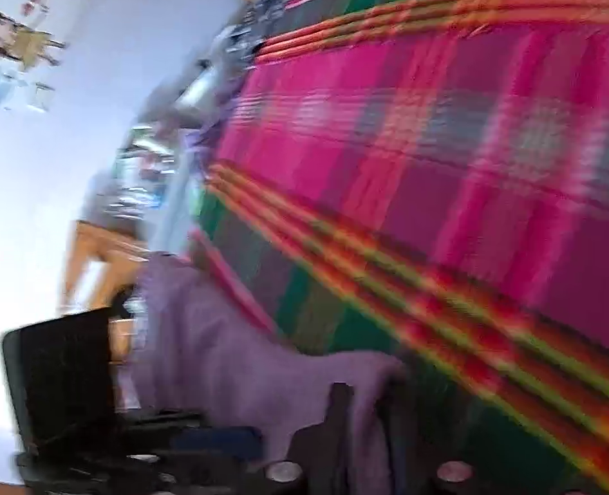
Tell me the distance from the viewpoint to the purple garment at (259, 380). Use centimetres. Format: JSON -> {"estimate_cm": 17.0}
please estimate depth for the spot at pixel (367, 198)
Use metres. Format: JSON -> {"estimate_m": 0.170}
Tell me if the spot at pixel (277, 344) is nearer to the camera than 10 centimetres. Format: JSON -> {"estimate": false}
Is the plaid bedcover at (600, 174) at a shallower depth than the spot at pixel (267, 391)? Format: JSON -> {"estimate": true}
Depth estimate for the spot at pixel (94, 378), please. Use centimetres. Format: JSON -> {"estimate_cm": 22.4}
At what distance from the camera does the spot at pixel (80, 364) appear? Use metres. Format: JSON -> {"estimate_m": 0.215}
